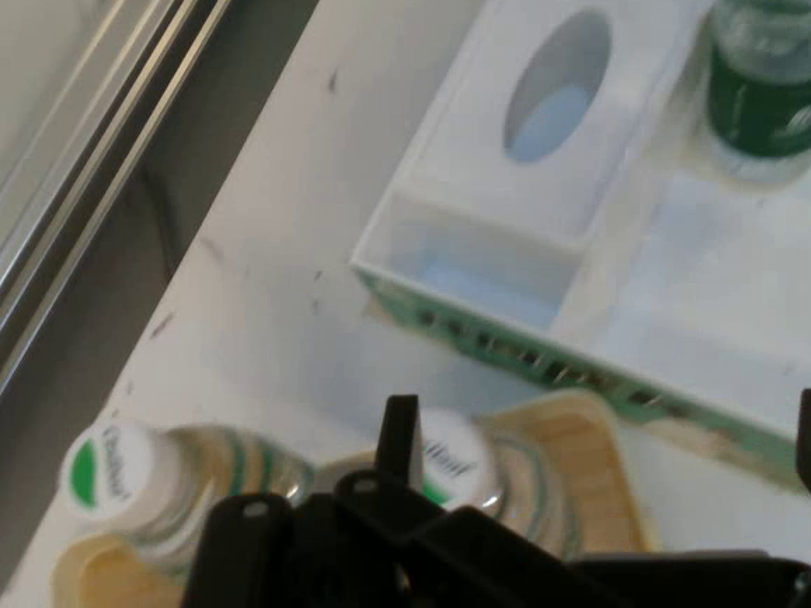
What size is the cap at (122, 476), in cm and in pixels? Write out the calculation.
Real size ≈ 3.6 cm
Endpoints: (66, 456), (178, 496)
Size in pixels = √((178 − 66)² + (496 − 456)²) = 119 px
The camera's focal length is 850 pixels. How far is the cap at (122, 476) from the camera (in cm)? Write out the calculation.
Distance = focal length × real size ÷ size in pixels = 850 × 3.6 ÷ 119 = 25.7 cm
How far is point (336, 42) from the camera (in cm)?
56.4
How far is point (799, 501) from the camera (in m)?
0.383
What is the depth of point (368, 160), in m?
0.520
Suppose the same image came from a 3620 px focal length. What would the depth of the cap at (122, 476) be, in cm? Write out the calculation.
Distance = focal length × real size ÷ size in pixels = 3620 × 3.6 ÷ 119 = 109.5 cm
